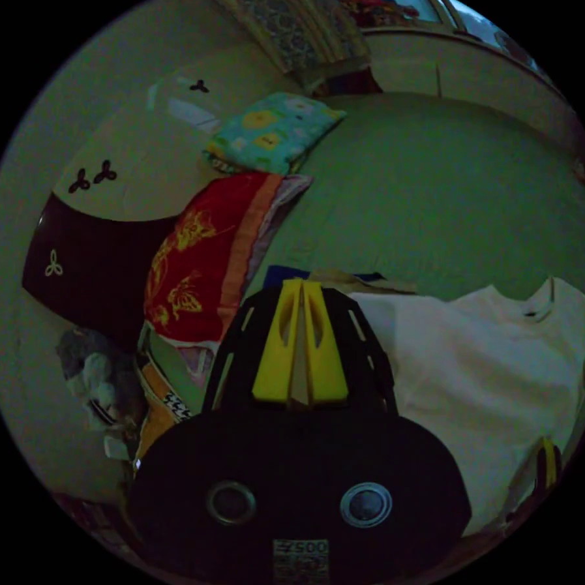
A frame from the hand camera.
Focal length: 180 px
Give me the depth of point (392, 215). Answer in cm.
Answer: Approximately 53.6cm.
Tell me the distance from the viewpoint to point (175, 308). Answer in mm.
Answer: Approximately 680mm.
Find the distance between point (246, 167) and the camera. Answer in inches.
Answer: Approximately 33.7in.
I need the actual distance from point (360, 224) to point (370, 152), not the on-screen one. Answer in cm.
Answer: Approximately 45.6cm.
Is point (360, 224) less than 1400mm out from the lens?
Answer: Yes.
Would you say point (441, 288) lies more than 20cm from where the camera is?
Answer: Yes.
